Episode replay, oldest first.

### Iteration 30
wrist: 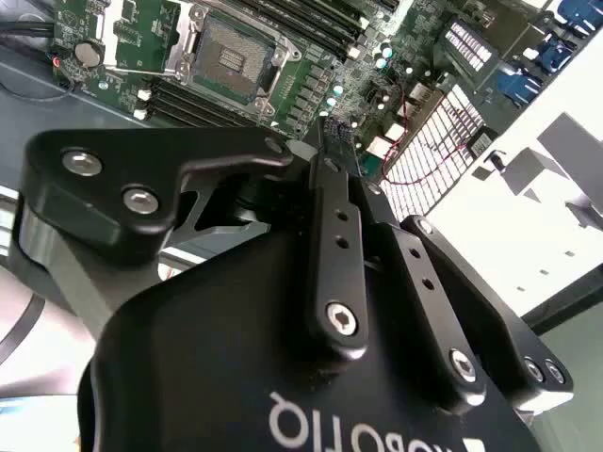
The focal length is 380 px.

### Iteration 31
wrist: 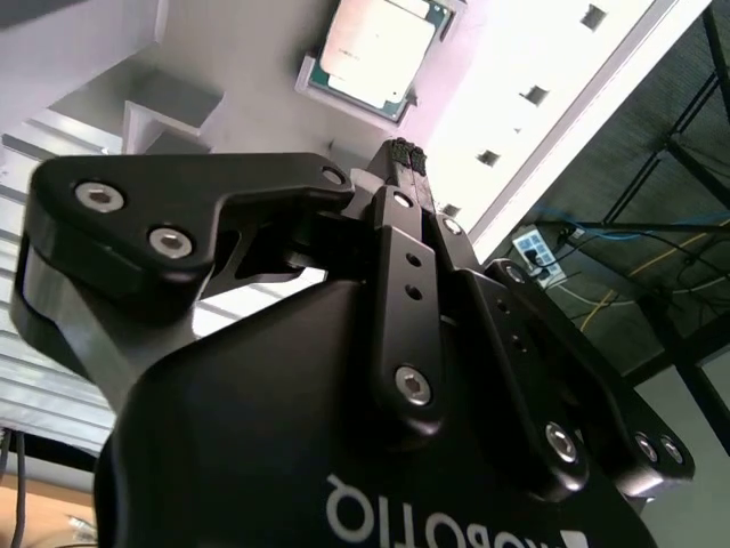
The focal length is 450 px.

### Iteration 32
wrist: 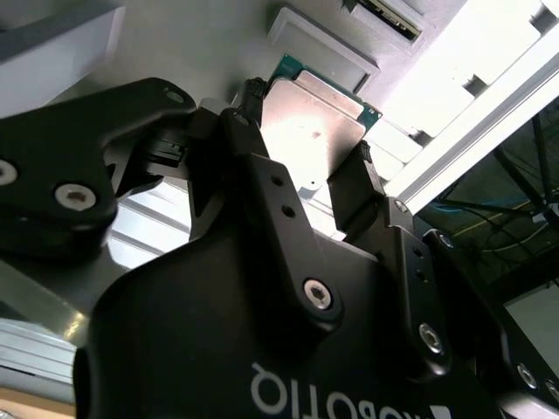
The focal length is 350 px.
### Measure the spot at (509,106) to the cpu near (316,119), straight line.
Roughly 5.3 in

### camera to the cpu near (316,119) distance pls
Roughly 5.6 in

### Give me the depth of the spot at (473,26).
Roughly 6.9 in

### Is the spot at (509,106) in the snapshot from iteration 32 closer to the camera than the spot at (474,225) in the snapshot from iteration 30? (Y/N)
Y

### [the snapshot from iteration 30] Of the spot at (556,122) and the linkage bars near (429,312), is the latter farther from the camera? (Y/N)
N

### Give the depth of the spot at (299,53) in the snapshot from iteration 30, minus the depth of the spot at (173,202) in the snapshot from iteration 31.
9.0 in

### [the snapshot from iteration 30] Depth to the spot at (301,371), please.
Roughly 2.6 in

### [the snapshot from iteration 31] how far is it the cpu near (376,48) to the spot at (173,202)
Roughly 6.0 in

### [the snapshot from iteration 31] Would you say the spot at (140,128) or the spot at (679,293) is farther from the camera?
The spot at (679,293)

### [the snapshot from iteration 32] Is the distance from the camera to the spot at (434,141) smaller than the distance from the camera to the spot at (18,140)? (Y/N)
N

